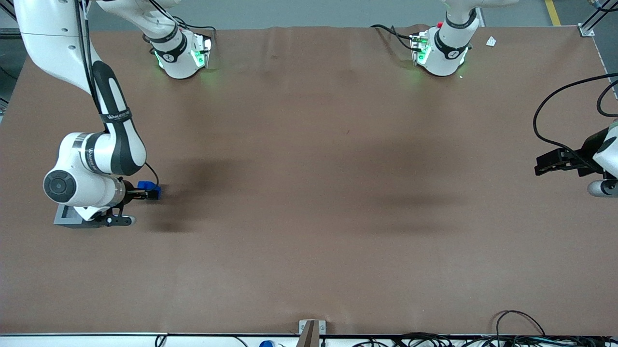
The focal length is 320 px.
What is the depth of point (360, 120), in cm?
121.2
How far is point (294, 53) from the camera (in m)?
1.319
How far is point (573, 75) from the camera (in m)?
1.273
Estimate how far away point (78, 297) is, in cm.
100.2
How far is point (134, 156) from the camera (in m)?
0.738
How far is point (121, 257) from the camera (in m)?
1.050
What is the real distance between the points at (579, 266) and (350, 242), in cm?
72.0
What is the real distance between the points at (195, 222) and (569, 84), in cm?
151.9
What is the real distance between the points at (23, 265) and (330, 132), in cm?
112.4
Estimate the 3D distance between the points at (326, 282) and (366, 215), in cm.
25.7
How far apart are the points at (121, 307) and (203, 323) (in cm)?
26.3
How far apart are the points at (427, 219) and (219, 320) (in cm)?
74.3
